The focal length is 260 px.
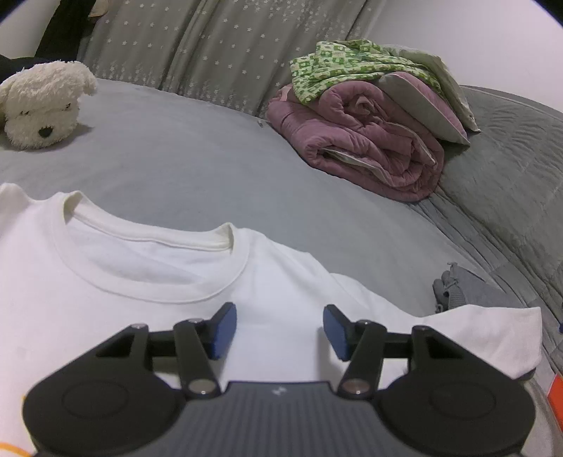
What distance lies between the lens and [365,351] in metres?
0.078

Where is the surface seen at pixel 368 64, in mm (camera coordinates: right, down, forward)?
(258, -538, 601)

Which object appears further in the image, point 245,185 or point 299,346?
point 245,185

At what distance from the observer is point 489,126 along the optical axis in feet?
2.107

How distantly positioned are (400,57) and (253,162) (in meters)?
0.645

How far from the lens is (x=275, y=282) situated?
0.182m

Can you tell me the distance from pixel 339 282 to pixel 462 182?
750 mm

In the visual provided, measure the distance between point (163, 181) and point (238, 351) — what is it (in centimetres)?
20.6

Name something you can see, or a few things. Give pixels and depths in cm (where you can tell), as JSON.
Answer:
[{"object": "plush dog", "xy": [42, 105]}, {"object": "rolled purple quilt", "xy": [369, 141], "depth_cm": 65.3}, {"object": "grey bed", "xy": [183, 169], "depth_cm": 30.6}, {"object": "white T-shirt", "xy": [148, 299], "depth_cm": 13.4}]

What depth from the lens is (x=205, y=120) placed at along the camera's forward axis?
0.636 meters

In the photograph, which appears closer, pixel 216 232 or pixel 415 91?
pixel 216 232

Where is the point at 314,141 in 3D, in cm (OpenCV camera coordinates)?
(8.6, -27.2, 62.3)

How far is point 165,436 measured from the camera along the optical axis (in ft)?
0.131

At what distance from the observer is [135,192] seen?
0.721 feet

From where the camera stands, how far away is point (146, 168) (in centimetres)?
26.8

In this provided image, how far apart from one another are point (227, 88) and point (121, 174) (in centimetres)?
190.2

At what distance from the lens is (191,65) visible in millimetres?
1538

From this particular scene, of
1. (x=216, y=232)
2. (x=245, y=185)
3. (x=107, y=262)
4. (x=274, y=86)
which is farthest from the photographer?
(x=274, y=86)
